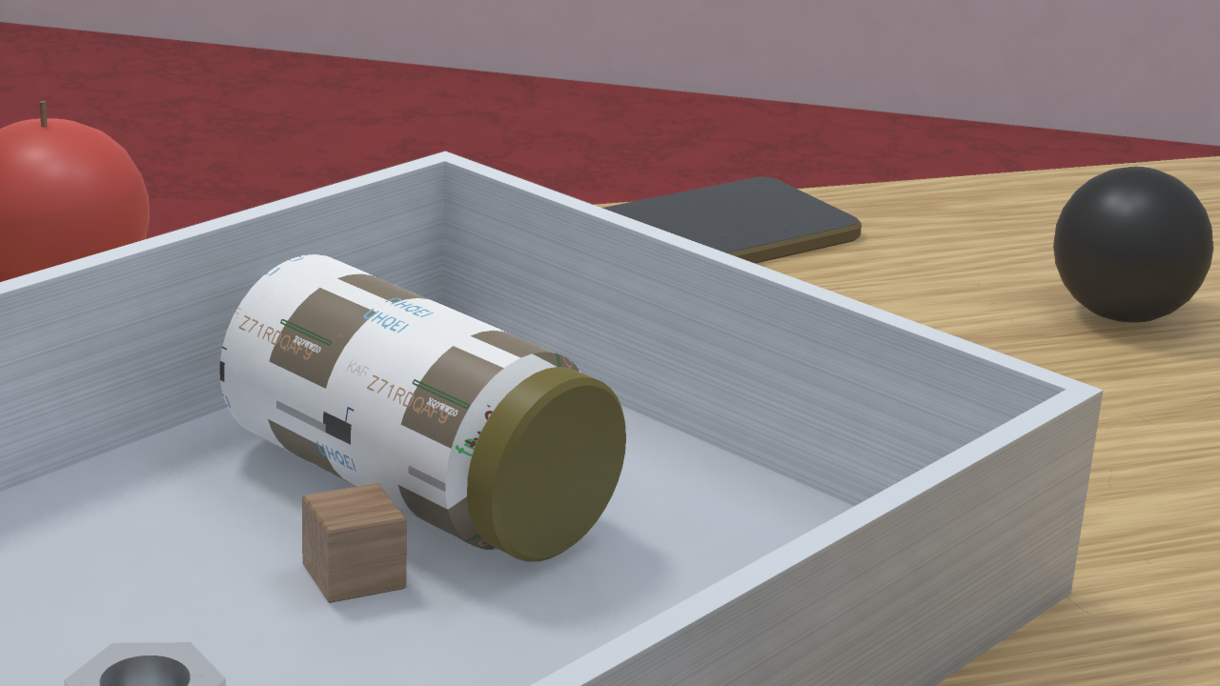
What is the maximum extent of the jar? A rough figure will do. Tell me briefly. The longest side of the jar is approximately 15cm.
In the real world, how wide is the jar? A rough figure will do. Tell me briefly. The true width of the jar is 6cm.
please estimate depth for the cube
A rough figure will do. Tell me briefly. The depth of the cube is 68cm.
